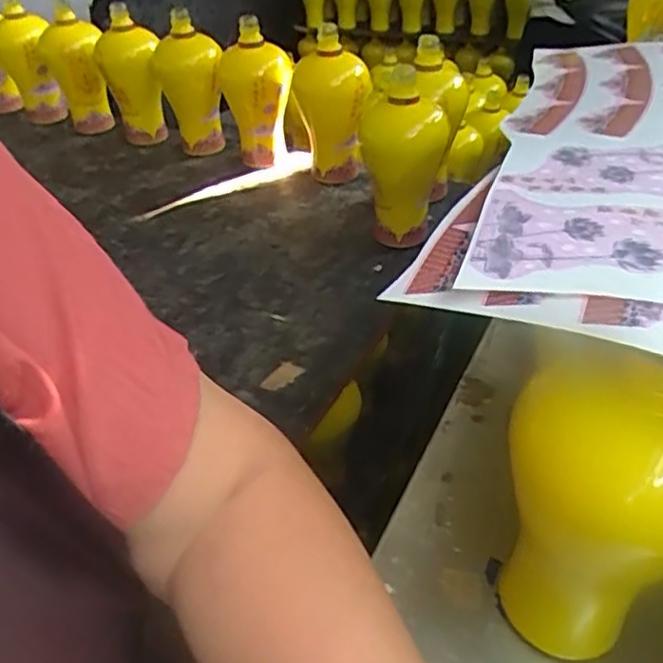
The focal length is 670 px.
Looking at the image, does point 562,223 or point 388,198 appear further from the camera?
point 388,198

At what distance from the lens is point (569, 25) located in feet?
4.259

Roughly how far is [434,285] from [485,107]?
1.041m

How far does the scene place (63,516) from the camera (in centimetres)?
26.5

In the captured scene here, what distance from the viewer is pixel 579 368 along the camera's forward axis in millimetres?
290

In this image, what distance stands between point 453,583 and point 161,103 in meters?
0.873

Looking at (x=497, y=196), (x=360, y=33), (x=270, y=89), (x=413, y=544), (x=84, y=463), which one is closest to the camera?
(x=84, y=463)

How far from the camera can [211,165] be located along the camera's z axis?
1.013 m

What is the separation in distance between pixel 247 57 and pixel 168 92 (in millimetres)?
161

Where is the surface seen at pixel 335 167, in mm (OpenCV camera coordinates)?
(6, -238, 975)

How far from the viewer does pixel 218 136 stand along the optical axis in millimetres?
1047

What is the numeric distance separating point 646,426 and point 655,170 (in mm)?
170

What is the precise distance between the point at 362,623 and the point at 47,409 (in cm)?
14.2

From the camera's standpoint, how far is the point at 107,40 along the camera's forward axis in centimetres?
98.3

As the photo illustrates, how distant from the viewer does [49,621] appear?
9.47 inches

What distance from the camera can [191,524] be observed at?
0.288 meters

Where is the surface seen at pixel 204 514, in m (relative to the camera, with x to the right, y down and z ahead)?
(-0.055, 0.080, 0.292)

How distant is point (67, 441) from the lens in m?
0.244

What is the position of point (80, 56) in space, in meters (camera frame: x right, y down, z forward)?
(-0.384, -0.421, 1.028)

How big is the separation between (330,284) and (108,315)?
0.522 metres

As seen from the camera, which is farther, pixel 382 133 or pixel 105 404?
pixel 382 133

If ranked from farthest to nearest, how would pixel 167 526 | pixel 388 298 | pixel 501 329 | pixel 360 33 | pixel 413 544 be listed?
pixel 360 33 > pixel 501 329 > pixel 413 544 > pixel 388 298 > pixel 167 526

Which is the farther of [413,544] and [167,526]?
[413,544]
